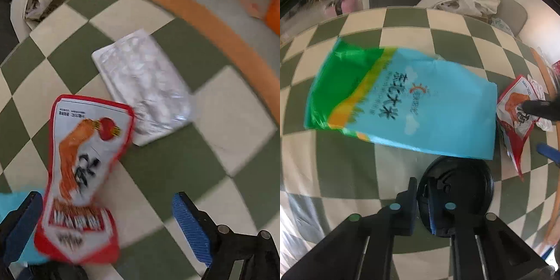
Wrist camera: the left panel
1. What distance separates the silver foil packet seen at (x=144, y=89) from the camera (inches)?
The distance between the lens and the silver foil packet seen at (x=144, y=89) is 6 inches.
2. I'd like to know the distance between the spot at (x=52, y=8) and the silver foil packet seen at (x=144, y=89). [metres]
Going straight from the spot at (x=52, y=8) to the silver foil packet seen at (x=144, y=89) covers 0.61 metres.
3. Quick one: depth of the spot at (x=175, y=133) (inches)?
The spot at (x=175, y=133) lies at roughly 6 inches from the camera.
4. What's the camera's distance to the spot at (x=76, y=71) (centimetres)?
The z-distance from the camera to the spot at (x=76, y=71) is 17 centimetres.
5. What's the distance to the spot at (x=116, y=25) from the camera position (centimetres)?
The camera is separated from the spot at (x=116, y=25) by 17 centimetres.
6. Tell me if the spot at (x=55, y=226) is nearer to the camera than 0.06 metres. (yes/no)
No.
